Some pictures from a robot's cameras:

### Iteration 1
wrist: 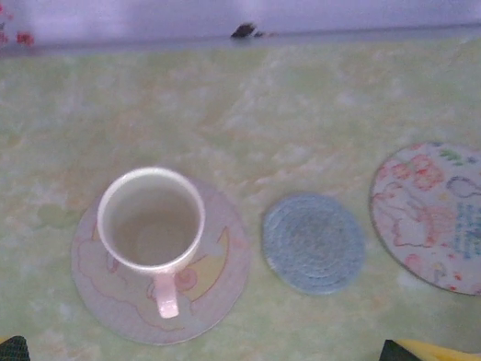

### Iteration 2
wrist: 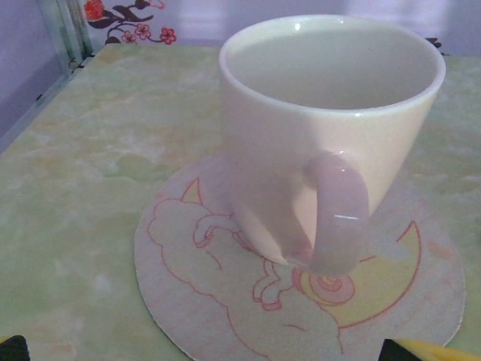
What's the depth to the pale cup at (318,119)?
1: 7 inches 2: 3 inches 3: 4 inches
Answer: 3: 4 inches
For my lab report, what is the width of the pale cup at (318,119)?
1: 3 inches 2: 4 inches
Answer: 1: 3 inches
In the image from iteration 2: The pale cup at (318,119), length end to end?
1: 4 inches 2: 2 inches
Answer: 1: 4 inches
